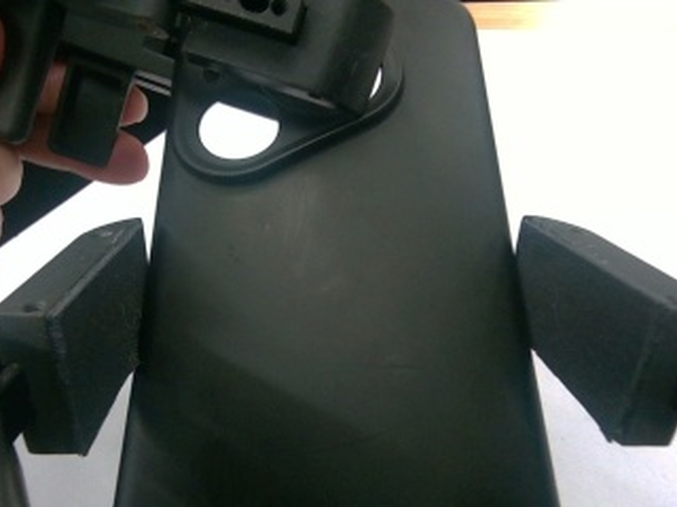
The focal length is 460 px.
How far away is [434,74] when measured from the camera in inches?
4.17

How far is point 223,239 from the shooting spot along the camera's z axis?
0.286 ft

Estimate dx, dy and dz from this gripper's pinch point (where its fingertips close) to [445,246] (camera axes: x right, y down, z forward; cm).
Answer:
(2.1, -0.8, -2.4)

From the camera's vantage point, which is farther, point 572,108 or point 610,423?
point 572,108

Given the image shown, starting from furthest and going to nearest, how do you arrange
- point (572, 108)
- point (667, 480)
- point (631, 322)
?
point (572, 108), point (667, 480), point (631, 322)

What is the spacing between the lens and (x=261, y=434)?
0.246 feet

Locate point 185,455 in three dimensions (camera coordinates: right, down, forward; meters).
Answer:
(-0.026, 0.034, 0.075)

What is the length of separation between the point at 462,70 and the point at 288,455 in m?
0.090

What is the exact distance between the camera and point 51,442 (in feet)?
0.211

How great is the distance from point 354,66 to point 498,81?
0.276 m

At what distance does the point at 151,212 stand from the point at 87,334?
0.292 m

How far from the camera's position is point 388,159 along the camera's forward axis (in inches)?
3.75

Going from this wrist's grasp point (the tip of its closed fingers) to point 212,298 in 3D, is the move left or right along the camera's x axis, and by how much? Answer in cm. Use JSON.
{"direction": "left", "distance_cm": 2.2}

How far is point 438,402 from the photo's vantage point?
7.7 cm

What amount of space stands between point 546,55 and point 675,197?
0.164 m

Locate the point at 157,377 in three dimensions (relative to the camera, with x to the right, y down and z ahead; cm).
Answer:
(-3.2, 2.2, 7.9)

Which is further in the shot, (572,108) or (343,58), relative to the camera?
(572,108)

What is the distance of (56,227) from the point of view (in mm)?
355

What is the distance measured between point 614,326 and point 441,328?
25mm

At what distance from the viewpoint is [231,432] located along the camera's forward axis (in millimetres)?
75

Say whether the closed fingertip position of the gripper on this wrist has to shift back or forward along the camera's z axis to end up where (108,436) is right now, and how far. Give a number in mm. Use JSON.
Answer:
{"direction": "forward", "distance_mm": 94}

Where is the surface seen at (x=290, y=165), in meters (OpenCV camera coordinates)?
(-0.010, -0.018, 0.093)

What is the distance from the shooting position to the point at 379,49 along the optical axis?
9.1 centimetres

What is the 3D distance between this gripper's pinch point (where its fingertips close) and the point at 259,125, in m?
0.292

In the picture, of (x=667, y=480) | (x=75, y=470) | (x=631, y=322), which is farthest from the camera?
(x=75, y=470)

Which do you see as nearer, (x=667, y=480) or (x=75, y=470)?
(x=667, y=480)

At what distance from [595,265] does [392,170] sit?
40 millimetres
